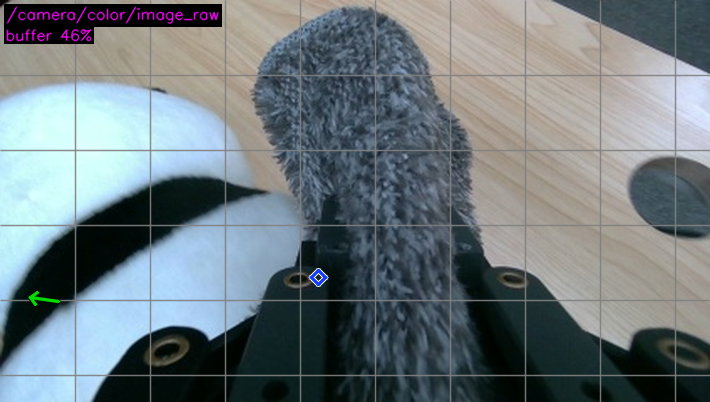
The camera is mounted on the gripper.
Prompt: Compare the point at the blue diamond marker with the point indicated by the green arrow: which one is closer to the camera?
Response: The point at the blue diamond marker is nearer.

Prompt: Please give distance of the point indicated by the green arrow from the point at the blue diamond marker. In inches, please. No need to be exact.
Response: The distance is about 4 in.

